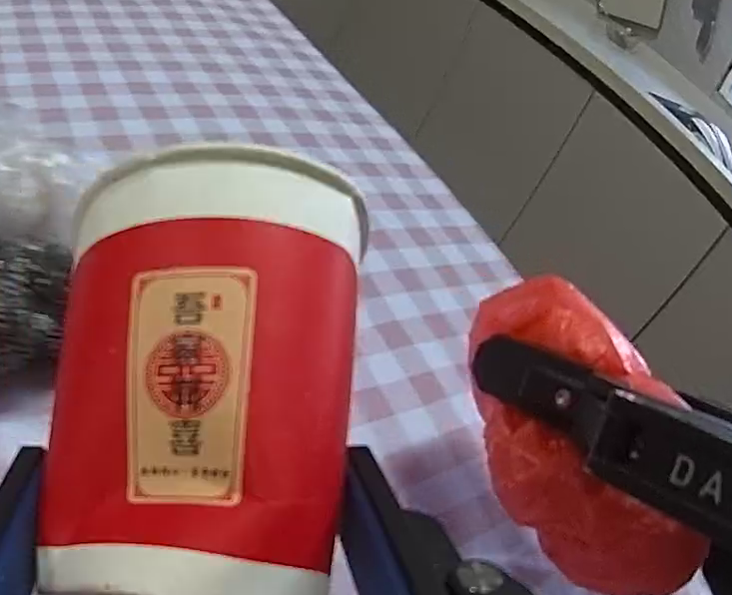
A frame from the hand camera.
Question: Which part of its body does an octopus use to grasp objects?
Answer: Its arms, which bear suckers

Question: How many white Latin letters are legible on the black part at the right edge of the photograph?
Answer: Two letters

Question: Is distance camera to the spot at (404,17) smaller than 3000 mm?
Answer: Yep.

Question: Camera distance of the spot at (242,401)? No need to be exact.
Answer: 94 mm.

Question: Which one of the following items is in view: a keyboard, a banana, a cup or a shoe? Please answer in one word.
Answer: Cup

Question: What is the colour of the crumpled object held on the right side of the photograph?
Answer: Red

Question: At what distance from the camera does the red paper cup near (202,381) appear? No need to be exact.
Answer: 93 mm.

